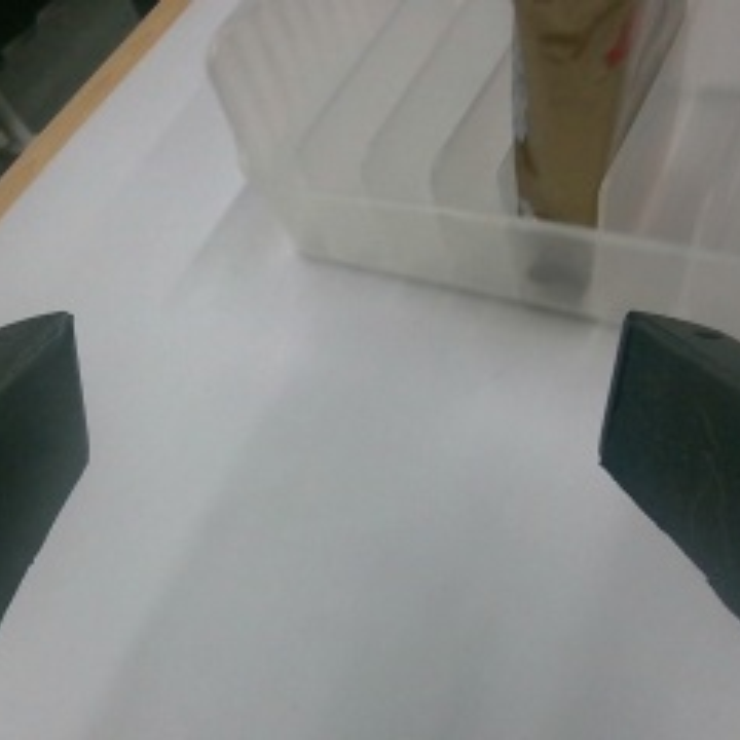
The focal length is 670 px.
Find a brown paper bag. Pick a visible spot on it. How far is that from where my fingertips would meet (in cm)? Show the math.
Where the fingertips would meet: at (359, 382), depth ≈ 11.2 cm
Brown paper bag: at (571, 106), depth ≈ 17.4 cm
Ahead = object depth − fingertip depth = 17.4 − 11.2 = 6.2 cm
Right of the fingertips ≈ 6.1 cm
Down from the fingertips ≈ -7.1 cm
Straight-line distance = √(ahead² + right² + down²) = √(6.2² + 6.1² + (-7.1)²) = 11.2 cm
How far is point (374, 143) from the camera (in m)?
0.306
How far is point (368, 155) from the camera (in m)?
0.304
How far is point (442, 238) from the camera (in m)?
0.226
